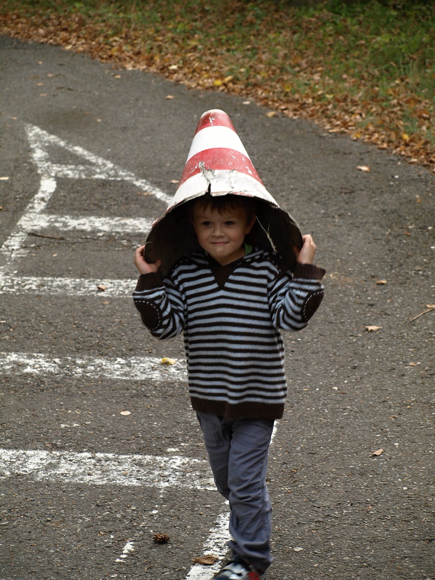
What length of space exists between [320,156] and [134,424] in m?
9.67

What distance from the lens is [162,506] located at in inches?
279

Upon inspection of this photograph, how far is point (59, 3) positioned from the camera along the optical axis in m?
33.0

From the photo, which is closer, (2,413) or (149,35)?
(2,413)

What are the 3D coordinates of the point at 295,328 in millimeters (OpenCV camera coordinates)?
(318, 158, 5473)

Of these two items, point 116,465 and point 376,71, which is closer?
point 116,465

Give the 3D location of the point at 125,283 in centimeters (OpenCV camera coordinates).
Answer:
(-83, -6, 1205)

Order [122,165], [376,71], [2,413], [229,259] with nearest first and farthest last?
[229,259] < [2,413] < [122,165] < [376,71]

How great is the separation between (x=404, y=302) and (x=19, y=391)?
3.77 m

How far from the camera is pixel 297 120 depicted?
20266mm

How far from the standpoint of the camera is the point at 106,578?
20.0 feet

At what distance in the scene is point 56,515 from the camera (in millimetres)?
6945

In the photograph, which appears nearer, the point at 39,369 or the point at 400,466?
the point at 400,466

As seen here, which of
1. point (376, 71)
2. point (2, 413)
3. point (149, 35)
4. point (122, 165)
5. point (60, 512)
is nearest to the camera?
point (60, 512)

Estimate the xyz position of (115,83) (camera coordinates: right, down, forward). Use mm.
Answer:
(-1794, -3626, 23594)

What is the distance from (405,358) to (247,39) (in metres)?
19.3

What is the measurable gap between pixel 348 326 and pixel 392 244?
2.73m

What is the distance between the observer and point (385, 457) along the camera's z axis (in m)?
7.82

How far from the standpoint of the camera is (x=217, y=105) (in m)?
21.2

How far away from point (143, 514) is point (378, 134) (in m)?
12.6

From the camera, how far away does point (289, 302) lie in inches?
212

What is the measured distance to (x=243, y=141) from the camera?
1855 centimetres

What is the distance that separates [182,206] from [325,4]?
25548 mm
